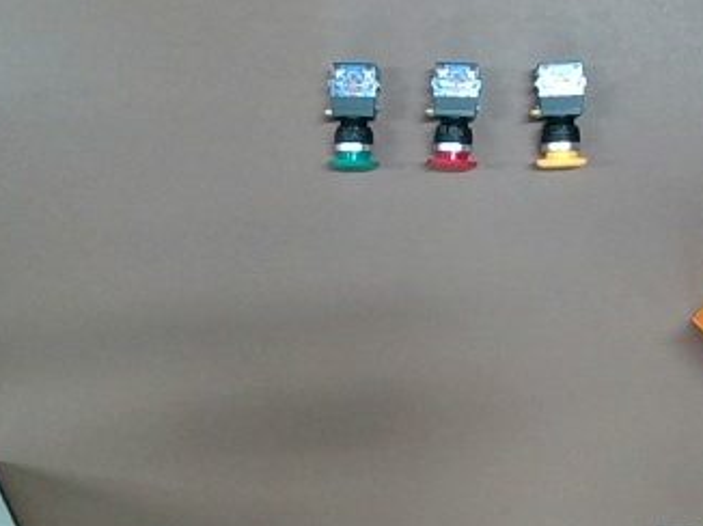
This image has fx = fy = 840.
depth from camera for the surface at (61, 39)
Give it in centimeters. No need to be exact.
67 centimeters
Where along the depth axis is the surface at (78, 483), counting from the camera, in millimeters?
726 millimeters
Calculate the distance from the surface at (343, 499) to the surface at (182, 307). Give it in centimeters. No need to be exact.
20 centimeters
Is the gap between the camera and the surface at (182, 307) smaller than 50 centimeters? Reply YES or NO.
NO
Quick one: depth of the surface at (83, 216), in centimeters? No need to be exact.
69 centimeters
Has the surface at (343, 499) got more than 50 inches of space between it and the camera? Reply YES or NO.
NO
